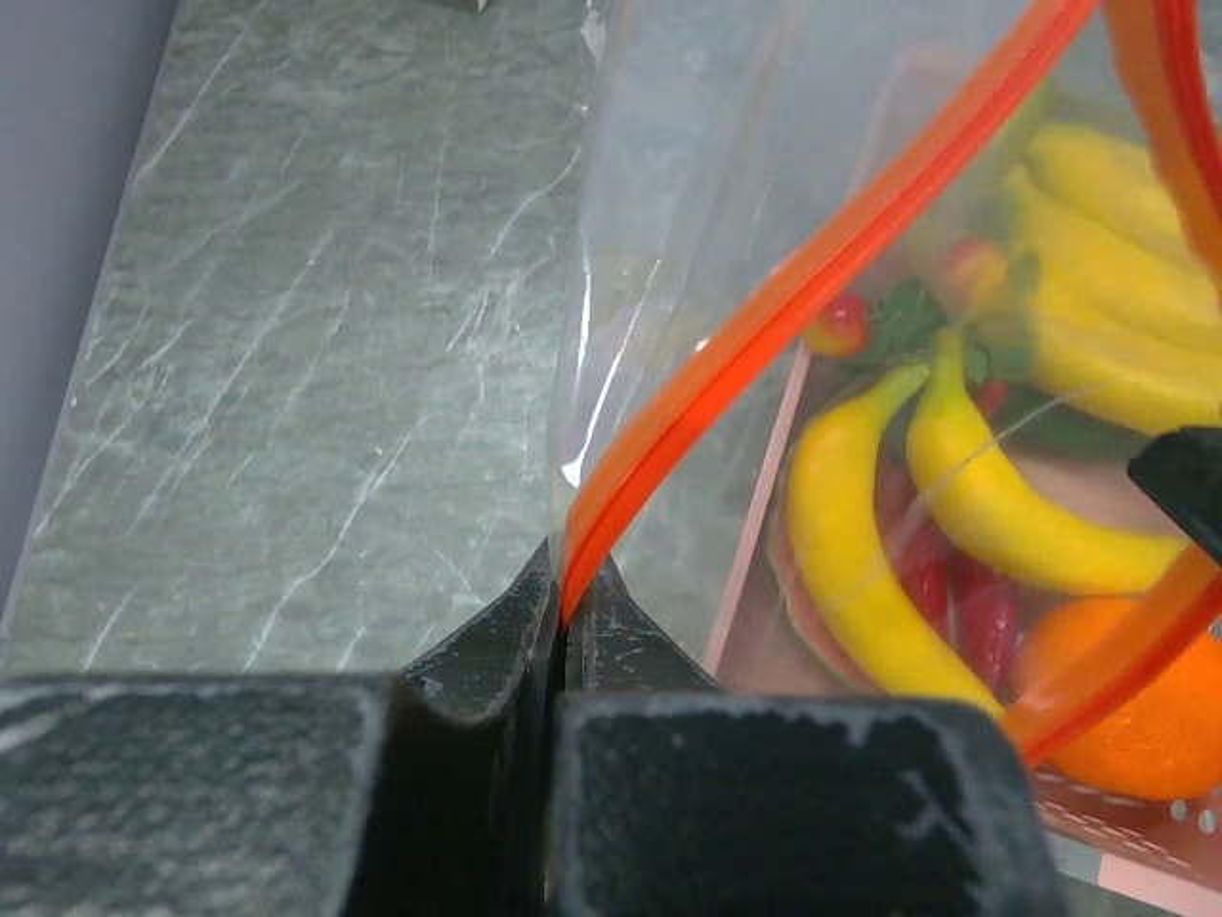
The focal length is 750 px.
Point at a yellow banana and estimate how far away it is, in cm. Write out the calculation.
Position in the image: (982, 501)
Edges: (919, 405), (1124, 593)
Size in the image = √((1124 - 919)² + (593 - 405)²) = 278 px
Physical size ≈ 11.0 cm
Depth = focal length × physical size / size in the image = 750 × 11.0 / 278 = 29.7 cm
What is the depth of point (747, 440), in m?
0.369
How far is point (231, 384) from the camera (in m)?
0.406
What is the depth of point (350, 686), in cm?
3.6
